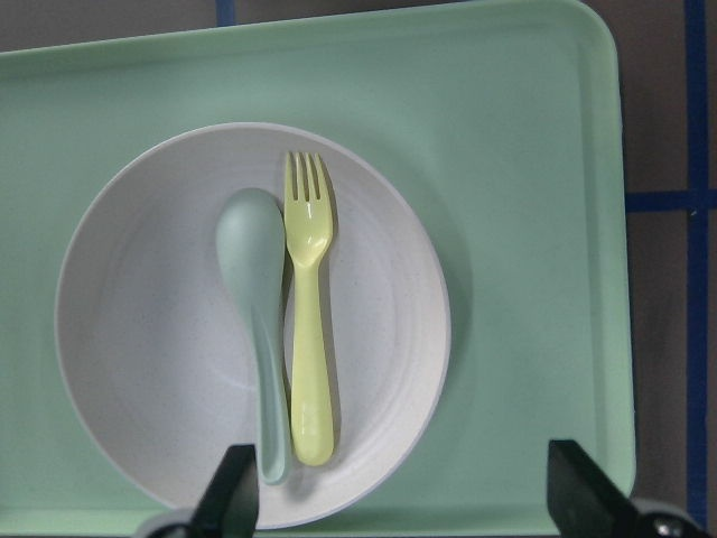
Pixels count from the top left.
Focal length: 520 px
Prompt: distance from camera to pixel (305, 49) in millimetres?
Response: About 272 mm

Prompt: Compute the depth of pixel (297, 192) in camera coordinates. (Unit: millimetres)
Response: About 265 mm

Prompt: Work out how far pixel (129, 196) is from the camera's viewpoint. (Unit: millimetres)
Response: About 262 mm

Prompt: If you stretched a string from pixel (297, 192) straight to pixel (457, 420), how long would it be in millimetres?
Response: About 145 mm

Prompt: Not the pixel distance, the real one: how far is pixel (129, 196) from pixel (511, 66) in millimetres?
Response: About 204 mm

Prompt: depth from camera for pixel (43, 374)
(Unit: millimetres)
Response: About 293 mm

